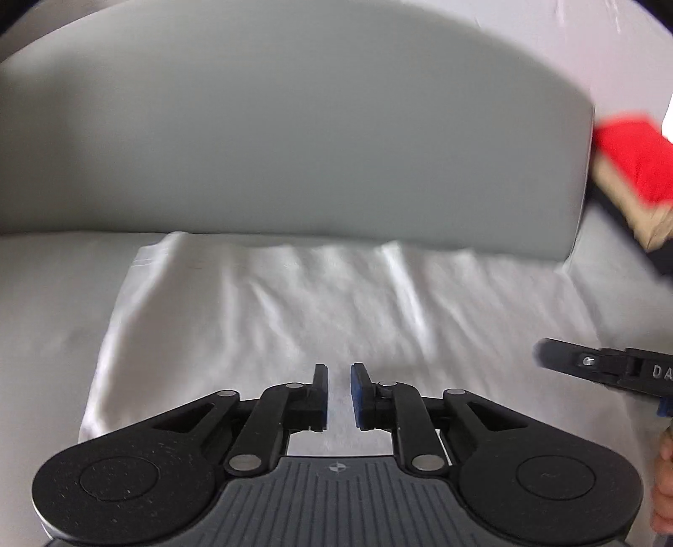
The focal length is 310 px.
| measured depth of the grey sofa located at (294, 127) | 25 cm. |
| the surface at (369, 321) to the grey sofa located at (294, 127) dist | 19 cm. |
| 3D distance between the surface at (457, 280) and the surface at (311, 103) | 21 cm. |
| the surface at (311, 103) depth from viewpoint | 24 cm. |
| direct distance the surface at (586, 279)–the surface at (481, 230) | 16 cm. |
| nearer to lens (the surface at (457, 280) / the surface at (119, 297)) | The surface at (119, 297). |
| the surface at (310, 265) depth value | 24 cm. |
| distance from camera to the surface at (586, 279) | 29 cm. |
